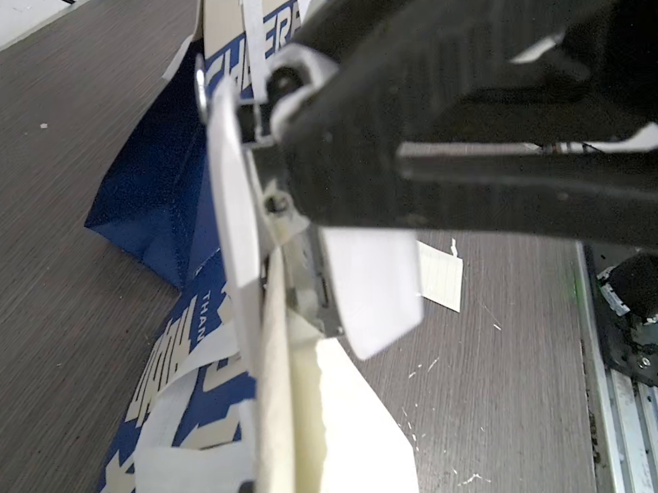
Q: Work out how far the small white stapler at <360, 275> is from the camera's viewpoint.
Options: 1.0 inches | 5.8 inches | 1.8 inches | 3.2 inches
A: 3.2 inches
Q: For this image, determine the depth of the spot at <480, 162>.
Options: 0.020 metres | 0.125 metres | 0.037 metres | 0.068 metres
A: 0.068 metres
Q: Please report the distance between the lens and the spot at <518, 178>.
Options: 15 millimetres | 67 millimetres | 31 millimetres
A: 67 millimetres
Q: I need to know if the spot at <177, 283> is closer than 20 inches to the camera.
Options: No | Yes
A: Yes
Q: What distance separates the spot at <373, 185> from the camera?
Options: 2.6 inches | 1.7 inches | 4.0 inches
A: 2.6 inches
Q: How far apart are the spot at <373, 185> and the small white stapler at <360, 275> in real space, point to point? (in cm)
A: 2.0 centimetres
